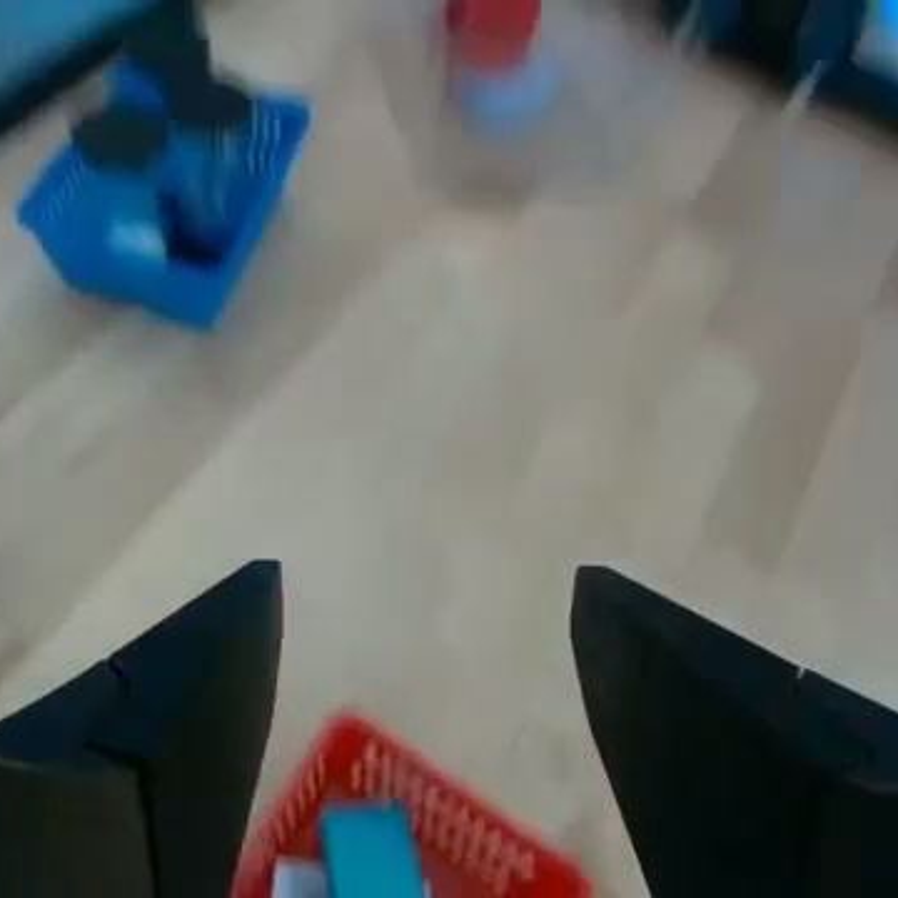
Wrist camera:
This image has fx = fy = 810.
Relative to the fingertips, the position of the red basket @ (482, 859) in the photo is lower.
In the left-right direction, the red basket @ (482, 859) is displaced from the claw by 43 mm right.
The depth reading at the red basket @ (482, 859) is 321 mm.
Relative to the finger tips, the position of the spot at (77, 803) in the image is lower.
